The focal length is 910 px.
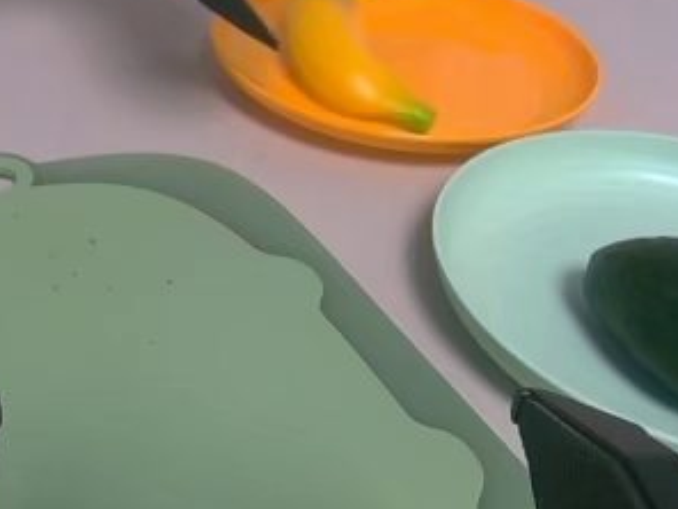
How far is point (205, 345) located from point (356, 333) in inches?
2.14

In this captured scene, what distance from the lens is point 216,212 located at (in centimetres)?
37.6

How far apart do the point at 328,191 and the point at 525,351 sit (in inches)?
4.60

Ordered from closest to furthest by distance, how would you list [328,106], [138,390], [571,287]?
[138,390] < [571,287] < [328,106]

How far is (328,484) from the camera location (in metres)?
0.268

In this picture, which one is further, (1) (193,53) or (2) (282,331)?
(1) (193,53)

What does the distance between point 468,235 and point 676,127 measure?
6.79 inches

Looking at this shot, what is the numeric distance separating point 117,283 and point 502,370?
14.0cm

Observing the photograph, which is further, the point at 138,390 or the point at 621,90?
the point at 621,90

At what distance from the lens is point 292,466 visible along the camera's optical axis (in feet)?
0.891

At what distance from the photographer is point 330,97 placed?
0.451m

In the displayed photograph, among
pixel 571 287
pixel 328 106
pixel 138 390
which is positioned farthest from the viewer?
pixel 328 106

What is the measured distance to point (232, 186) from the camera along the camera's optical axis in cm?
39.2

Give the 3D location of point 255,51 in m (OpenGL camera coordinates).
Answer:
(-0.045, 0.105, -0.485)

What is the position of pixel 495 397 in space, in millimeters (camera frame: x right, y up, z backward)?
(52, -48, -312)

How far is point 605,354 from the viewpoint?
1.086ft

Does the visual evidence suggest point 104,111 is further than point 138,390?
Yes

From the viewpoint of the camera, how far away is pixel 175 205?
37.1cm

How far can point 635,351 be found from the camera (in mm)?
319

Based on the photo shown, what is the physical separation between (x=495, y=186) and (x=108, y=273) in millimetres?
166

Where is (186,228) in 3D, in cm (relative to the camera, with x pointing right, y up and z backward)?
(-6.1, 1.1, -36.1)

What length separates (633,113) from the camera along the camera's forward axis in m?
0.495

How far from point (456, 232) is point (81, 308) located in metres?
0.148
